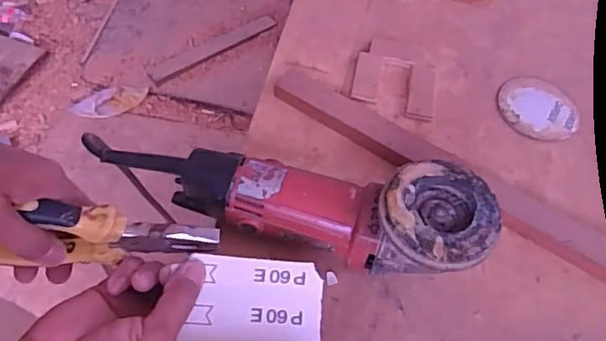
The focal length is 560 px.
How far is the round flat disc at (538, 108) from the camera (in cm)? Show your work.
Endpoints: (498, 108), (576, 108)
Real span ≈ 8.8 cm
Span in pixels = 576 - 498 = 78 px
Depth = focal length · real span / span in pixels = 560 · 8.8 / 78 = 63.2 cm
